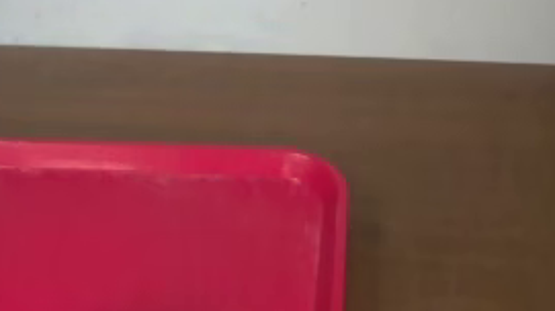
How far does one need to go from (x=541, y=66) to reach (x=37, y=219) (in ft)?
1.442

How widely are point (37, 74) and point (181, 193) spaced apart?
25.2cm

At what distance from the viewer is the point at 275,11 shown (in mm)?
611

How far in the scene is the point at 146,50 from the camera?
2.124 feet

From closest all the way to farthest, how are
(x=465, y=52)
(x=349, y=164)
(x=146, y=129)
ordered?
1. (x=349, y=164)
2. (x=146, y=129)
3. (x=465, y=52)

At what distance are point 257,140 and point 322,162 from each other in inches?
3.16

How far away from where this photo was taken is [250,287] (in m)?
0.358

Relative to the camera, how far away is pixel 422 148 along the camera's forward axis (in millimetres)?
478

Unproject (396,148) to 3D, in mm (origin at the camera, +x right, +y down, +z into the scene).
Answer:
(86, -6, 479)

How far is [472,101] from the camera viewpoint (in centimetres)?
53.8

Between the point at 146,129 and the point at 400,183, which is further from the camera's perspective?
the point at 146,129

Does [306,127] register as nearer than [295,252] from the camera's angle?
No

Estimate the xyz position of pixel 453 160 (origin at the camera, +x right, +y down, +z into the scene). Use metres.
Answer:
(0.123, 0.003, 0.463)

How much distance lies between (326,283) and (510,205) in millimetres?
144

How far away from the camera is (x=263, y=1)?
607 millimetres

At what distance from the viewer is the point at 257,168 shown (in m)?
0.444

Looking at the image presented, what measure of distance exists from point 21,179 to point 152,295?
15.8 cm

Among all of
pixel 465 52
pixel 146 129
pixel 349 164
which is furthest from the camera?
pixel 465 52

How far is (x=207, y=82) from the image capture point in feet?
1.901

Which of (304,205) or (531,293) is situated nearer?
(531,293)

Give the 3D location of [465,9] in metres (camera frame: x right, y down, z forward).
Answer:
(0.167, -0.130, 0.581)

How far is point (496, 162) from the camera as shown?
0.459 metres

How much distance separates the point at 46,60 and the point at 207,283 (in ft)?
1.200
